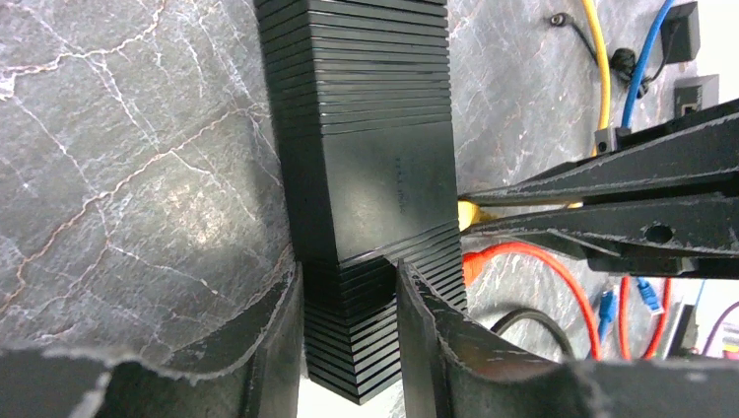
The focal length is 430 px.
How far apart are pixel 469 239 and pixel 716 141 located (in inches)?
4.30

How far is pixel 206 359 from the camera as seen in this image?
0.069 m

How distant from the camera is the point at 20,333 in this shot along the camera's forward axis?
99 mm

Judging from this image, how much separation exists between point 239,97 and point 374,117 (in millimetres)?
43

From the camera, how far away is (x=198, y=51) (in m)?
0.125

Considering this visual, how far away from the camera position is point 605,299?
0.365m

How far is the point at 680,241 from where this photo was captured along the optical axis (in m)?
0.166

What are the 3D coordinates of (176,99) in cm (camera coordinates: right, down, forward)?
(-5.5, -3.2, 12.2)

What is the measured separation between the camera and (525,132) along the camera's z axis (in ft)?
0.863

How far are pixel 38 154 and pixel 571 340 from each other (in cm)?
35.6

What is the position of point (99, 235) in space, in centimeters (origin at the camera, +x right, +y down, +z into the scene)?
(-7.1, 0.7, 11.0)

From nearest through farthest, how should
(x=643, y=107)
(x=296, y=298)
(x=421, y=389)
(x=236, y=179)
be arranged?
(x=421, y=389)
(x=296, y=298)
(x=236, y=179)
(x=643, y=107)

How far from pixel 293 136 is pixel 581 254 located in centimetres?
16.7

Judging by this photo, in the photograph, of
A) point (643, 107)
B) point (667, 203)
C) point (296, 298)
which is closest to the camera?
point (296, 298)

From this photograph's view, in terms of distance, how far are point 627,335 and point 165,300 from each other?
0.425 m

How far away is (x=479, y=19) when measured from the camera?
222 millimetres

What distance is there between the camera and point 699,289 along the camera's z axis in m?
0.662

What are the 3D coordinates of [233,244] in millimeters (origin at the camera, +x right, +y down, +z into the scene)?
(-44, 12, 136)

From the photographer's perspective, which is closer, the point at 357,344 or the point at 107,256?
the point at 107,256

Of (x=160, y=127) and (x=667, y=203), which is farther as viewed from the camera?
(x=667, y=203)

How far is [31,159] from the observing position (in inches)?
3.90

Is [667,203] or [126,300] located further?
[667,203]

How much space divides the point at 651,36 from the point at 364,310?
344 mm
